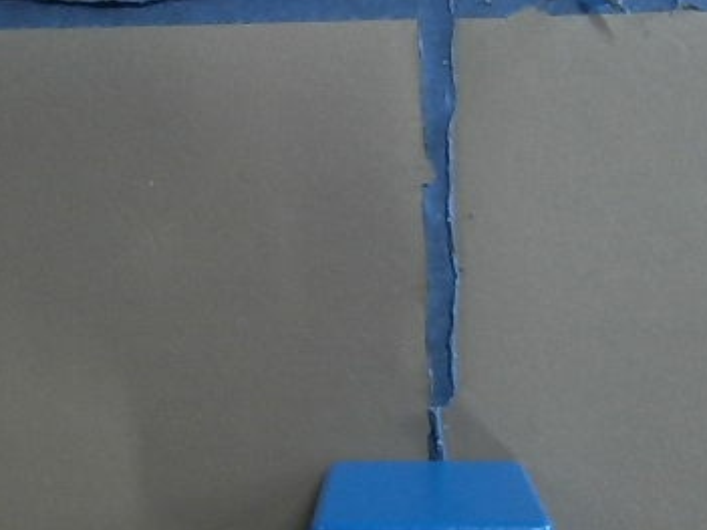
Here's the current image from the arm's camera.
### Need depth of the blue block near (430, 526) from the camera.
Roughly 196 millimeters from the viewpoint.

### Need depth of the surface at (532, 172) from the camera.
Roughly 240 millimeters from the viewpoint.

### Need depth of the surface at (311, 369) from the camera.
Roughly 244 millimeters from the viewpoint.

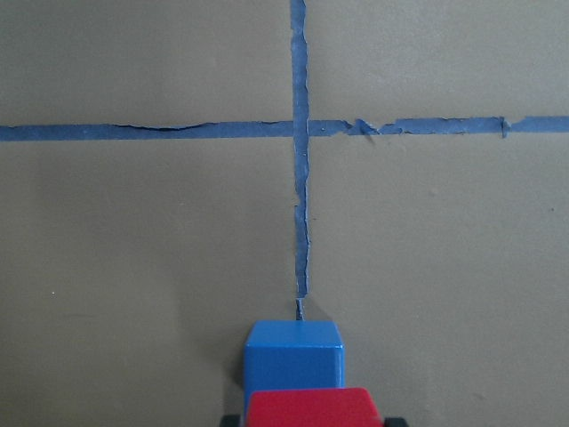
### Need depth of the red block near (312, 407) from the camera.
Roughly 159 millimeters from the viewpoint.

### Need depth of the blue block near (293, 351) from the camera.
Roughly 204 millimeters from the viewpoint.

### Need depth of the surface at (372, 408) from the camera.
Roughly 157 millimeters from the viewpoint.

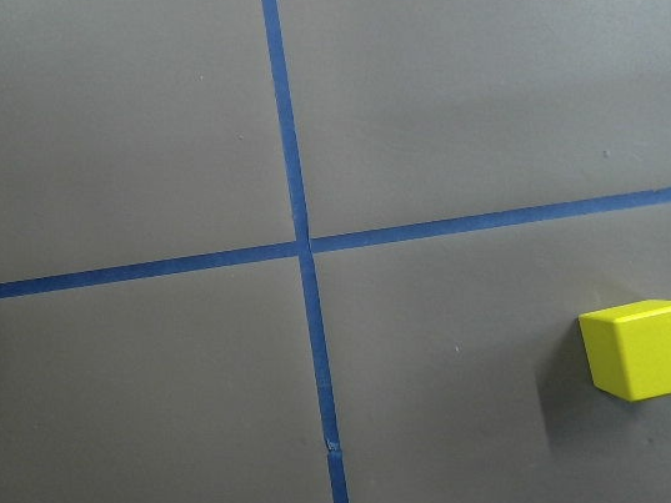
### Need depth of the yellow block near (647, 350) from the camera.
Roughly 338 millimeters from the viewpoint.

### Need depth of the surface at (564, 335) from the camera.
Roughly 387 millimeters from the viewpoint.

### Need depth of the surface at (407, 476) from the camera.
Roughly 381 millimeters from the viewpoint.

